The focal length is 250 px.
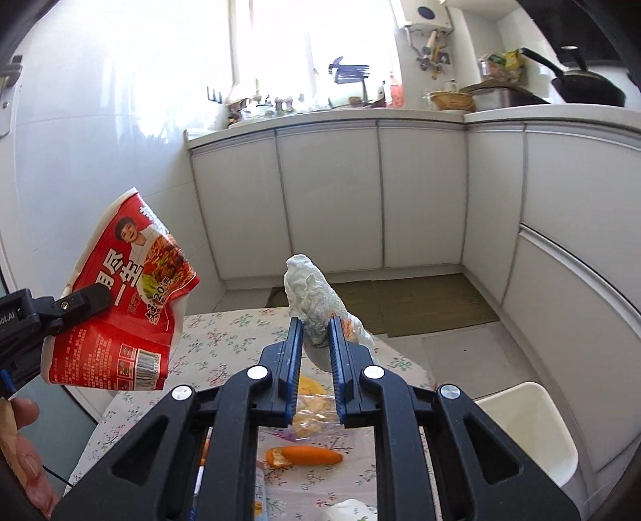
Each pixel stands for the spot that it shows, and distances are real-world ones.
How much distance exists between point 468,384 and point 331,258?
76.6 cm

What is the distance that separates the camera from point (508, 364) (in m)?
0.588

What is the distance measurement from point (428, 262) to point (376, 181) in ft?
1.505

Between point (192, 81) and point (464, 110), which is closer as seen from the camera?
point (464, 110)

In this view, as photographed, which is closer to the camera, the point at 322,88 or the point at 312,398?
the point at 312,398

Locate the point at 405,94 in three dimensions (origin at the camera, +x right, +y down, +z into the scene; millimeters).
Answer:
(560, -1063, 1200)

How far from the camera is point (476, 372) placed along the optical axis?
605 mm

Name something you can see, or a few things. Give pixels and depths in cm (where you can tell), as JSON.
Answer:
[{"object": "floral table", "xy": [208, 353], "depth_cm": 47.1}, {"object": "yellow wrapper", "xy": [311, 387], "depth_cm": 37.9}, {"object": "crumpled white plastic wad", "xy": [313, 299]}, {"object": "mat", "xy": [417, 305], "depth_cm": 96.8}, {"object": "white chair", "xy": [529, 433]}]

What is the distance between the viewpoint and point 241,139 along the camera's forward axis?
0.896 metres

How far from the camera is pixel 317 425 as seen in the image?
30.0 centimetres

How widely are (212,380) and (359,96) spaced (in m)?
1.398

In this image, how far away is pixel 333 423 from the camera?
29.7 centimetres

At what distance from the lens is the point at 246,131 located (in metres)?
0.870

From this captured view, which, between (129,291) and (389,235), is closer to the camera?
(129,291)

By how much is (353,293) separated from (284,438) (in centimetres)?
86.4

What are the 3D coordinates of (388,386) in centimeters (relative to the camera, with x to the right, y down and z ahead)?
(2.2, 3.7, 6.7)

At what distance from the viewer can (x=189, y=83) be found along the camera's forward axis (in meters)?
0.825

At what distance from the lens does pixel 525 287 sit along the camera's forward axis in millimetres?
578
